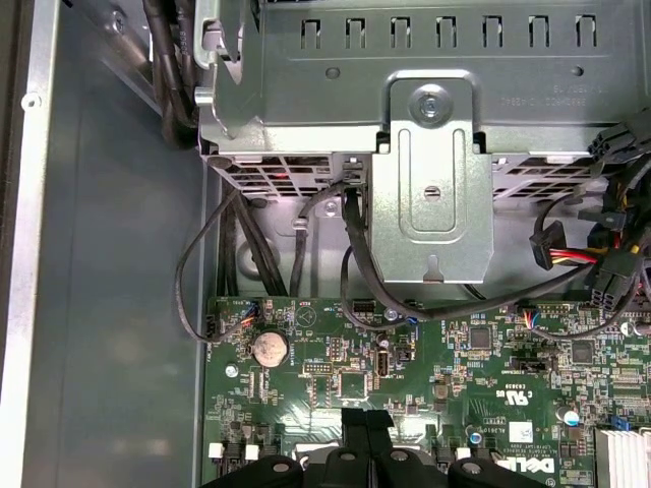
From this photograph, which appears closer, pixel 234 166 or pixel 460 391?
pixel 234 166

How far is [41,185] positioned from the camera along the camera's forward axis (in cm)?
10.0

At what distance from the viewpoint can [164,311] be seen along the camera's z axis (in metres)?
0.193

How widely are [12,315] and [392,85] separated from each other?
0.491 ft

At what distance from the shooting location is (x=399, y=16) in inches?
6.58

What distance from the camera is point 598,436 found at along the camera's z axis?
0.221 m

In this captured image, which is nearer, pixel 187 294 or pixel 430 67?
pixel 430 67

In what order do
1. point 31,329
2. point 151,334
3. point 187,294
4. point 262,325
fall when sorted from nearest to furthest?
point 31,329 → point 151,334 → point 187,294 → point 262,325

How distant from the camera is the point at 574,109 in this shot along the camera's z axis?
0.161 meters

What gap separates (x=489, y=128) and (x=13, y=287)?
0.169 metres

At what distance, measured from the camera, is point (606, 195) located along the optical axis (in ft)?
0.588

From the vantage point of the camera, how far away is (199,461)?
234 mm

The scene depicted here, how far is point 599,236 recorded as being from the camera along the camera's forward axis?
0.184 meters

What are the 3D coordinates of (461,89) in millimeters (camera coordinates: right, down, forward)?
(55, -65, 163)

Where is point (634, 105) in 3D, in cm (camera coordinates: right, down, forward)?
(12.4, -5.8, 15.9)

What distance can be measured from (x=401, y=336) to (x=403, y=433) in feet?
0.183

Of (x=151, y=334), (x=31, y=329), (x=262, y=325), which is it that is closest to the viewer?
(x=31, y=329)

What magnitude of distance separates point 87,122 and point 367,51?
0.110 m

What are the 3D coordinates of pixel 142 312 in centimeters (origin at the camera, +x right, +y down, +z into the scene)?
(-7.8, 2.7, 17.1)

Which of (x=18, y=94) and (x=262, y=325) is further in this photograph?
(x=262, y=325)

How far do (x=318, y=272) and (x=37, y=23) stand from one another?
183 mm

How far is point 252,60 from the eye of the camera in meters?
0.150

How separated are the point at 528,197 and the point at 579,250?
2.49 inches
